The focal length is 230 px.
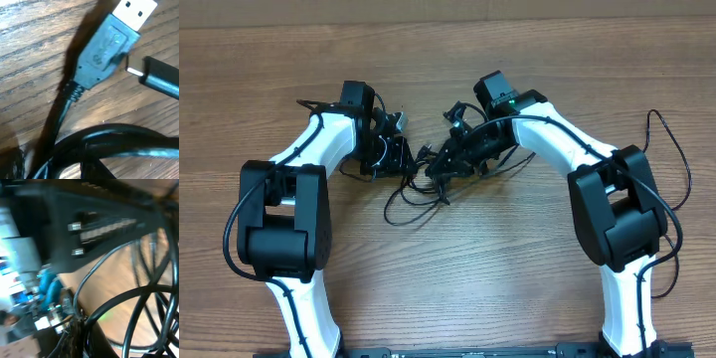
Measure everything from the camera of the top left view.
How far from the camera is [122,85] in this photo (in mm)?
118

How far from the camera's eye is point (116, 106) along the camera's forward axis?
4.80 inches

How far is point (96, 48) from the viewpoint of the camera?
0.09m

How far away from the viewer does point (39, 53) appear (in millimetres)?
83

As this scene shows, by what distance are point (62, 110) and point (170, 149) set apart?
4.9cm

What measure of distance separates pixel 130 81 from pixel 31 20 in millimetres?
64

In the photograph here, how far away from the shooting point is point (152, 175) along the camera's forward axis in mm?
178

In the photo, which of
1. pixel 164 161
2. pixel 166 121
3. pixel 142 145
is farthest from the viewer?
pixel 164 161

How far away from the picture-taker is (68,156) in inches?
4.01

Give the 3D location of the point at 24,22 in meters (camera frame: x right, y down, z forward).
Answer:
(-0.022, -0.023, 0.075)

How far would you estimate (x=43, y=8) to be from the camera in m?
0.08

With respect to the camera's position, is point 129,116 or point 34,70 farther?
point 129,116

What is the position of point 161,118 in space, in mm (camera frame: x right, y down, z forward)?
(45, 19, 154)

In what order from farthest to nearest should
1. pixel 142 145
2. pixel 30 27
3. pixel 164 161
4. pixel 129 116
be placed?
pixel 164 161, pixel 129 116, pixel 142 145, pixel 30 27

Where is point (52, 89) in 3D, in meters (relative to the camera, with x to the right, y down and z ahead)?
(-0.015, 0.000, 0.092)

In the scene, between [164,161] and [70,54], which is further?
[164,161]

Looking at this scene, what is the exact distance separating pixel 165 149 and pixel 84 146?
3.5 centimetres

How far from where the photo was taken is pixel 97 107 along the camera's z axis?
0.371 feet

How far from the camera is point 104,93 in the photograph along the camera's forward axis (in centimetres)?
11.3

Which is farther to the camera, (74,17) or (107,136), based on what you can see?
(107,136)

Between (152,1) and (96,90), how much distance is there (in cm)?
4.4

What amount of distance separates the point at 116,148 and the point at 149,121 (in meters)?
0.05

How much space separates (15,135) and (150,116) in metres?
0.09
